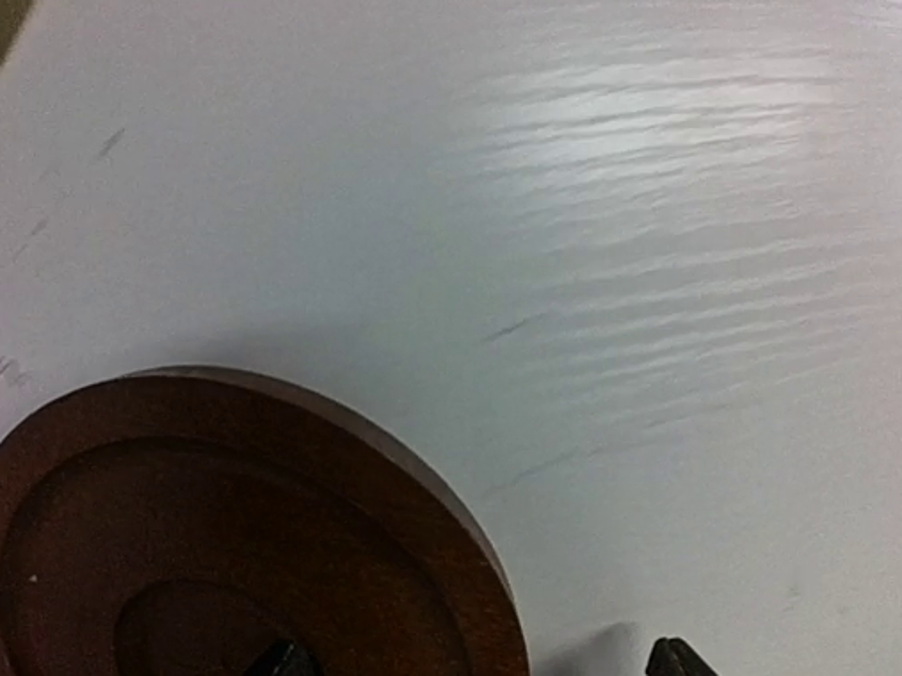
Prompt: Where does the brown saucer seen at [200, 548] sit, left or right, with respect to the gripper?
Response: left

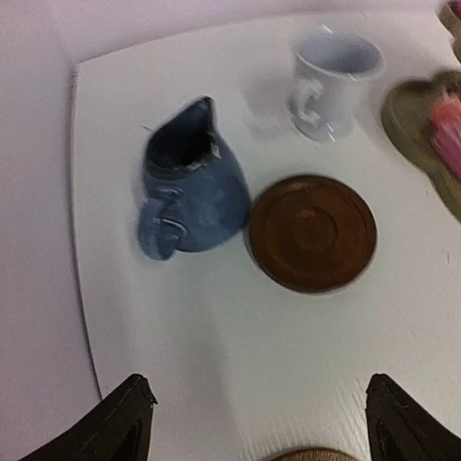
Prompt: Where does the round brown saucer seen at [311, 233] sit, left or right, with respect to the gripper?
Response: right

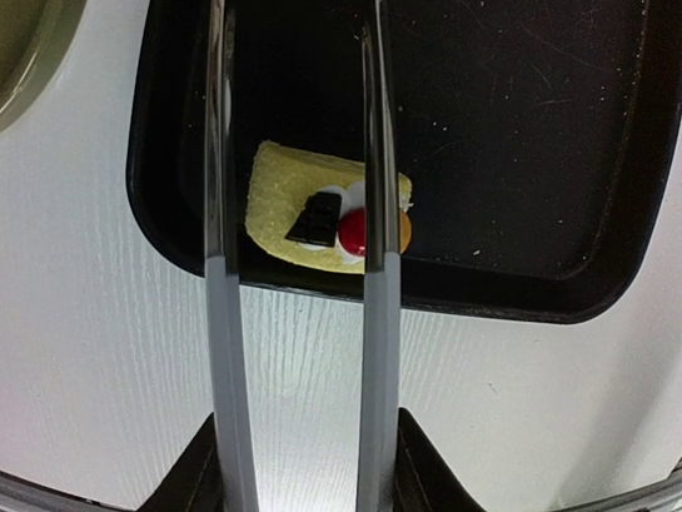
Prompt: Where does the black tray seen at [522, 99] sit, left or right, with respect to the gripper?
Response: right

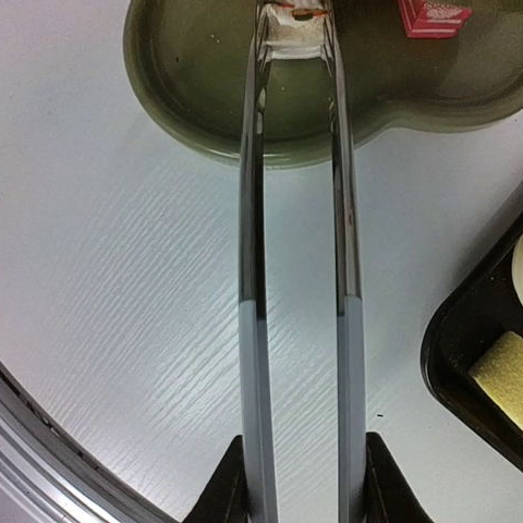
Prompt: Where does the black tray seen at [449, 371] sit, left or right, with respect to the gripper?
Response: right

